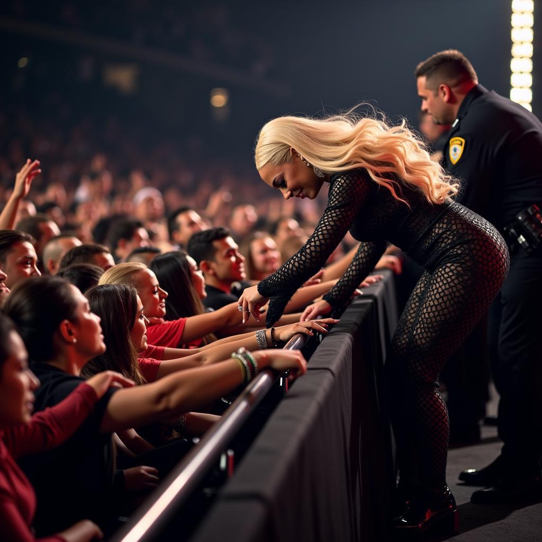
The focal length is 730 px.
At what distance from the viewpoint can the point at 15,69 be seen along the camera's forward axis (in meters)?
14.1

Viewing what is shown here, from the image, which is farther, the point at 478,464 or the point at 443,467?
the point at 478,464

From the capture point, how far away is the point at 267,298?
2.68 metres

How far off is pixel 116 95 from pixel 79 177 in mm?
4455

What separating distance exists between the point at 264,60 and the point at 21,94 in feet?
19.0

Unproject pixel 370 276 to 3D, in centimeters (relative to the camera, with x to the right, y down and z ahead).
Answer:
(57, 3, 419)

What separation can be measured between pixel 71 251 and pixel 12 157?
8.56m

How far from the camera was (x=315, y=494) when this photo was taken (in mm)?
1479

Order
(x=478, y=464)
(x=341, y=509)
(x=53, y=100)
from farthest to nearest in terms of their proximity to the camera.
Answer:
(x=53, y=100), (x=478, y=464), (x=341, y=509)

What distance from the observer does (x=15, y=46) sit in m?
14.0

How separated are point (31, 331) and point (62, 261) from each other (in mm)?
1997

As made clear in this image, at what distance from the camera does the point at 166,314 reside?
12.4ft

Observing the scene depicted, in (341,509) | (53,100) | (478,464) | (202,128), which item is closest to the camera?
(341,509)

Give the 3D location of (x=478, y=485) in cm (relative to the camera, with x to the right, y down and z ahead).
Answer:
(93, 96, 329)

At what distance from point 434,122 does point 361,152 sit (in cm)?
132

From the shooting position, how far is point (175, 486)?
4.26 ft

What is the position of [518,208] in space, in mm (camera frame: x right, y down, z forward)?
(1088, -276, 3229)

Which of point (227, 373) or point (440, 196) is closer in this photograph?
point (227, 373)

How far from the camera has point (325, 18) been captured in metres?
16.2

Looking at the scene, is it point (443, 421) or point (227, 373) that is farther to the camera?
point (443, 421)

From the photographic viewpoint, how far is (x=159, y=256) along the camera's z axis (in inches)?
147

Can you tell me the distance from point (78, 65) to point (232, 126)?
12.7 feet

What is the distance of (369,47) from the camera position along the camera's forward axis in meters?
15.4
